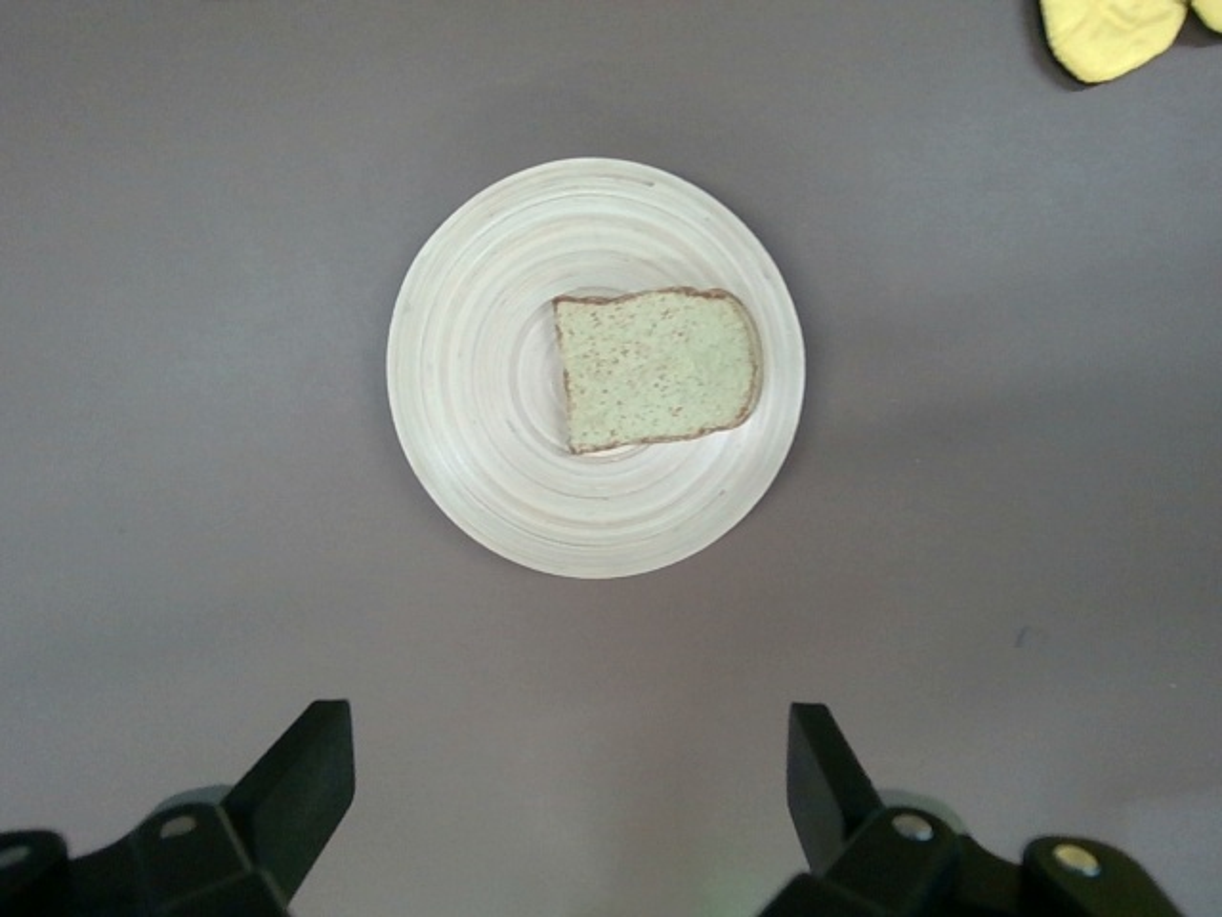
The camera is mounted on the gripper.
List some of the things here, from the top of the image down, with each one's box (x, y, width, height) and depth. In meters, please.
- white round plate: [388, 159, 416, 420]; 0.563 m
- bread slice: [554, 287, 208, 168]; 0.538 m

